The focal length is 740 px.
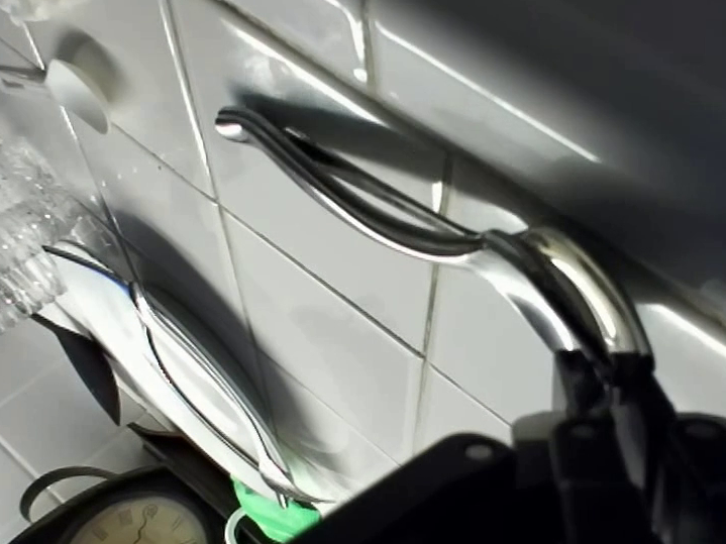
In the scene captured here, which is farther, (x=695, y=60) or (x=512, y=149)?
(x=512, y=149)

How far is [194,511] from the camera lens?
2.259 ft

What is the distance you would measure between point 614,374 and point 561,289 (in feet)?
0.07

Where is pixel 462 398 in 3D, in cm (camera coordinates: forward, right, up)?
(27.1, 3.7, -4.7)

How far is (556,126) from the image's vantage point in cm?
15.9

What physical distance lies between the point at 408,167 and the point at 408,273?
0.155 feet

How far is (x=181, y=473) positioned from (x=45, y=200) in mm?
320

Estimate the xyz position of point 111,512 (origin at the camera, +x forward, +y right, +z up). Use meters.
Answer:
(0.694, -0.223, -0.217)

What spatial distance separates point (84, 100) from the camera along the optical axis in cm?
32.9

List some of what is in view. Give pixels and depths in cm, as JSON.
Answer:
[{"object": "pale bowl", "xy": [74, 94], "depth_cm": 33.6}]

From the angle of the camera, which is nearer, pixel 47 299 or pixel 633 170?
pixel 633 170

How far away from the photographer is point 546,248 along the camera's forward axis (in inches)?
6.58

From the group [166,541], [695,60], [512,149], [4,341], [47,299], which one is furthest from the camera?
[4,341]

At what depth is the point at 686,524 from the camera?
0.11 meters

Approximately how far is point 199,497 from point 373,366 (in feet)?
1.46

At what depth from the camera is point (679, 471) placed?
0.374ft

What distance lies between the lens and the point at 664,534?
4.81 inches

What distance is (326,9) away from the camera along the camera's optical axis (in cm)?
19.1
